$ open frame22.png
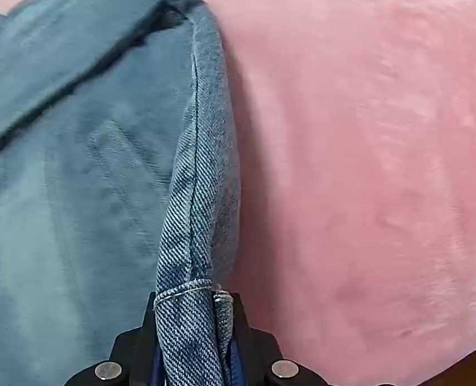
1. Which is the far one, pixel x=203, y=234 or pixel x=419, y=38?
pixel x=419, y=38
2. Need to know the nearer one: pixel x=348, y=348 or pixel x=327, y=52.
pixel x=348, y=348
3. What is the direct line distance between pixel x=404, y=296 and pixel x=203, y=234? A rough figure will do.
4 inches
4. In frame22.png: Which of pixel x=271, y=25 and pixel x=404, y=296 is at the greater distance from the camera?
pixel x=271, y=25
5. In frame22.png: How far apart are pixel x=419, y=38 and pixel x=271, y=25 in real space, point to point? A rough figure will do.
4 inches
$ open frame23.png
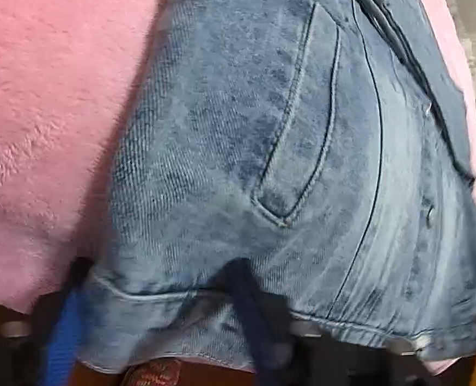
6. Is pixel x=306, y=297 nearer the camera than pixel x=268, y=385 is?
nope
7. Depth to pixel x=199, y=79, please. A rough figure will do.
5 inches
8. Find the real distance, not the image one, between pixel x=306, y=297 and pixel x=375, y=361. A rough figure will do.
3 inches
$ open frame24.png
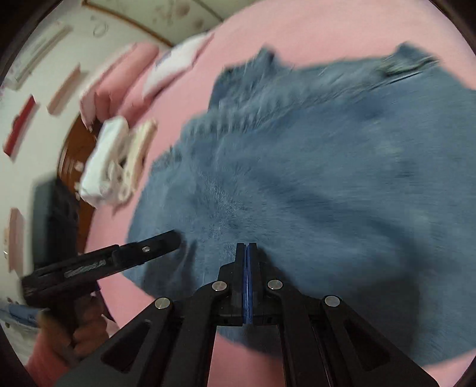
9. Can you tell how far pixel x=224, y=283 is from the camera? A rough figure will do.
3 inches
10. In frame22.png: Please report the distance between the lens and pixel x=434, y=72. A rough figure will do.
6 inches
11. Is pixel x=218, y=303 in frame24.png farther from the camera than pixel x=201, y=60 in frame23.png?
nope
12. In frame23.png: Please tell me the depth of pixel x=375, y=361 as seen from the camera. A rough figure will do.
3 inches
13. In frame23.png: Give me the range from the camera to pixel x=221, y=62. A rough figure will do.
5 inches
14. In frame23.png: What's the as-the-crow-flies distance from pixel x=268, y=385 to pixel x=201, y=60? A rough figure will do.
4 inches
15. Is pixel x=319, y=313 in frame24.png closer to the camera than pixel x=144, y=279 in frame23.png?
yep
